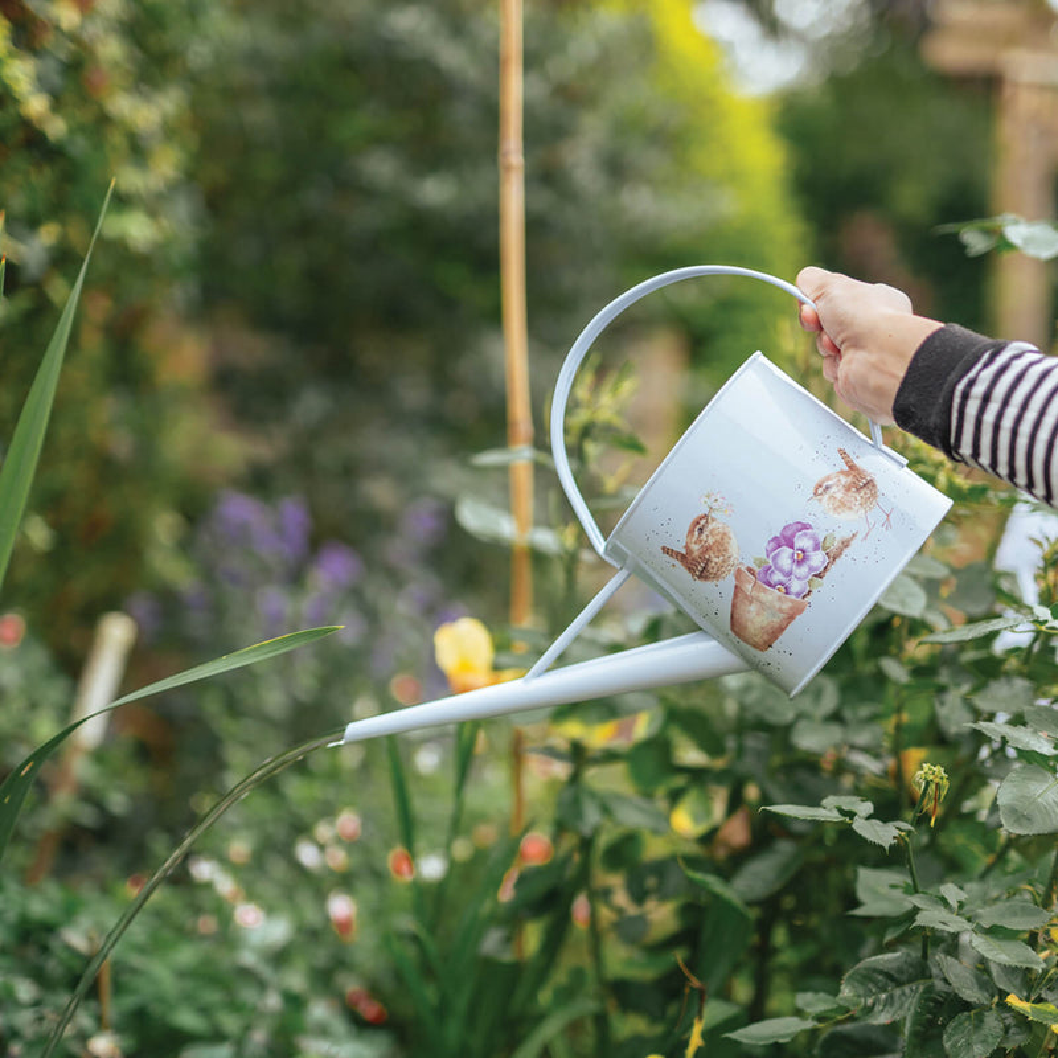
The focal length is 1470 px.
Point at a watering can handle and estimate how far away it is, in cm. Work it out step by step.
Pixel: (587, 344)
Endpoints: (556, 468), (728, 265)
Apparent size = √((728 - 556)² + (468 - 265)²) = 266 px
Actual size ≈ 15.7 cm
Depth = focal length · actual size / apparent size = 1470 · 15.7 / 266 = 86.8 cm
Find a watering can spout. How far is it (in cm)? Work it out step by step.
Pixel: (564, 684)
Endpoints: (337, 743), (730, 652)
Apparent size = √((730 - 337)² + (743 - 652)²) = 403 px
Actual size ≈ 23.5 cm
Depth = focal length · actual size / apparent size = 1470 · 23.5 / 403 = 85.7 cm
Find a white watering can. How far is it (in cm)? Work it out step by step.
Pixel: (728, 540)
Endpoints: (347, 741), (881, 439)
Apparent size = √((881 - 347)² + (741 - 439)²) = 613 px
Actual size ≈ 34.7 cm
Depth = focal length · actual size / apparent size = 1470 · 34.7 / 613 = 83.2 cm
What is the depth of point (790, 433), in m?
0.827
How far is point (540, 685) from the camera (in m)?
0.848
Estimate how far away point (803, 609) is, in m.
0.827
